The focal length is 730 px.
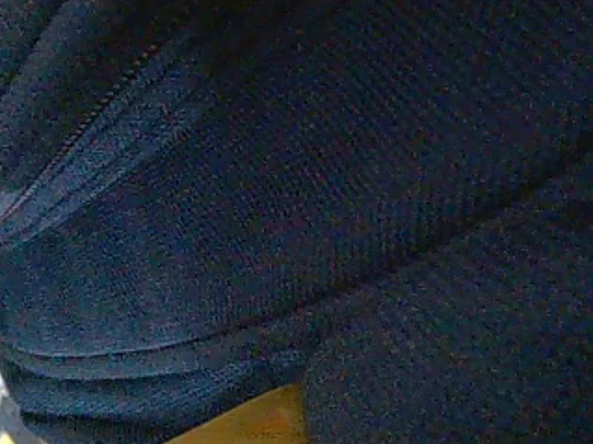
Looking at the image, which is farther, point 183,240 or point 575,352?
point 183,240

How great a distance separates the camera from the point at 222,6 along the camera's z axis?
0.245 feet

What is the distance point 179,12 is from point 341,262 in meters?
0.032

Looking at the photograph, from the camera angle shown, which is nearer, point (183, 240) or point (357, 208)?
point (357, 208)

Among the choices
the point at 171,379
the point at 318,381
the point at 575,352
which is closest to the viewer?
the point at 575,352

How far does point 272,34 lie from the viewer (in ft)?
0.245

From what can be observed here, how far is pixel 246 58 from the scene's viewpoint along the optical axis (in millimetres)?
77

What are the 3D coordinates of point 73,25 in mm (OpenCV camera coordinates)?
(-24, -22, 79)

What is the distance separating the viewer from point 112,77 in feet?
0.276

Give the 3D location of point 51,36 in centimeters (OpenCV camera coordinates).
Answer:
(-2.8, -2.1, 8.2)

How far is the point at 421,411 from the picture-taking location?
0.066m

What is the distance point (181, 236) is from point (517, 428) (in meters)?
0.051

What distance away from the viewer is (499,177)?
6.4 centimetres

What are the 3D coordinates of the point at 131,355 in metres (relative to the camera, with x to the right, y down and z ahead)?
(-0.025, 0.020, 0.112)

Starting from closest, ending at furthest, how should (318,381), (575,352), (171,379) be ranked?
(575,352) → (318,381) → (171,379)

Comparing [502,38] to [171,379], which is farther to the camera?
[171,379]

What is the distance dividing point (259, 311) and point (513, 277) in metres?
0.037

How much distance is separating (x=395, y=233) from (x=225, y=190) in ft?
0.079

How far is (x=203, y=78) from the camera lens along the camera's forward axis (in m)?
0.081

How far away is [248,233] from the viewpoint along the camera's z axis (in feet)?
0.288

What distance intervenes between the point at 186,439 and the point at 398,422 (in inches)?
0.95

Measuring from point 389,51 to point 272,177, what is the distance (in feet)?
0.071

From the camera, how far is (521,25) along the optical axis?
60 millimetres
